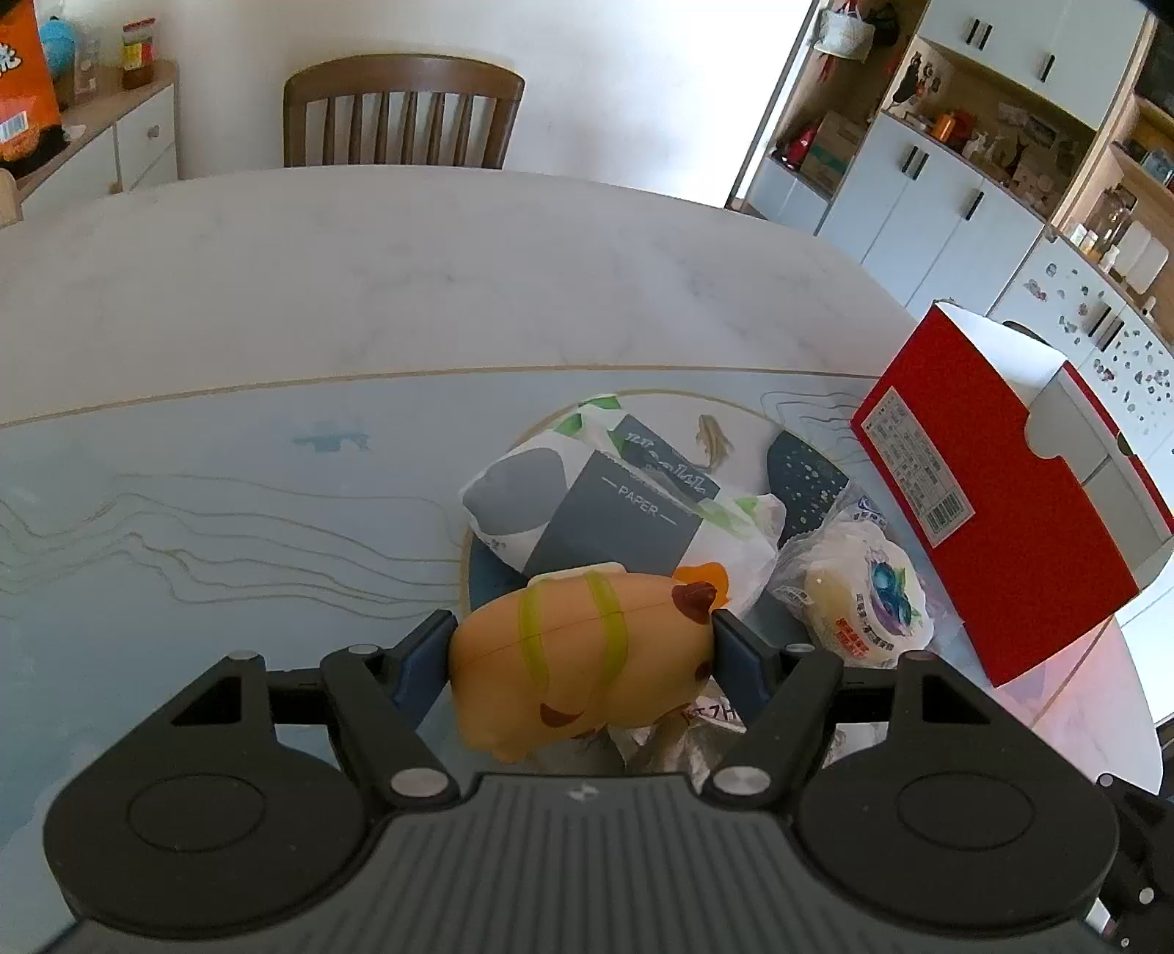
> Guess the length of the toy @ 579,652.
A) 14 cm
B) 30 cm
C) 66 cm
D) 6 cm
D)
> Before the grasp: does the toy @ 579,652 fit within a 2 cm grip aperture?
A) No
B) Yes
A)
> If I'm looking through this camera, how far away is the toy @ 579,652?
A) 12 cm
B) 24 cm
A)
